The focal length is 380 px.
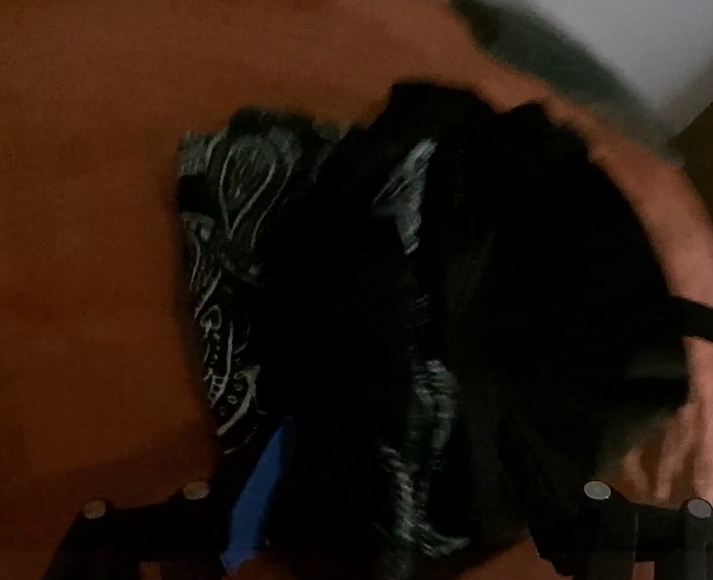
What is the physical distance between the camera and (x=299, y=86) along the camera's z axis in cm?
22.6

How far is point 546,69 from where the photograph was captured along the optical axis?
0.449 m

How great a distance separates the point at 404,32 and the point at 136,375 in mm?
399

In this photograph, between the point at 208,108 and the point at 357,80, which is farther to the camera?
the point at 357,80

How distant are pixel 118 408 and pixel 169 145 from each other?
0.129 metres

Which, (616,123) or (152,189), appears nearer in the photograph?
(152,189)

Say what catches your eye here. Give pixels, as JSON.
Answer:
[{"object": "black garment", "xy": [431, 328]}, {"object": "orange blanket", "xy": [62, 266]}]

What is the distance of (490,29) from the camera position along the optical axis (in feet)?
1.380

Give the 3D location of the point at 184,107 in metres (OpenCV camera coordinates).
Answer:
(-0.102, -0.106, 0.185)

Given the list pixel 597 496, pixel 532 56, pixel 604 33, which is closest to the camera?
pixel 597 496

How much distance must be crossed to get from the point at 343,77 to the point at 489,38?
0.321m

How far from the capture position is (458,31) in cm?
41.7

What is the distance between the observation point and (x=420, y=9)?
1.335 ft

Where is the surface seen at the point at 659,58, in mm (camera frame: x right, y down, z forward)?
(871, -733, 688)

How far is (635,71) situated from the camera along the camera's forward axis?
76.1 cm

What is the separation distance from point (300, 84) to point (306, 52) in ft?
0.168

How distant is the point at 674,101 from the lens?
781mm

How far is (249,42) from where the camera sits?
0.770ft
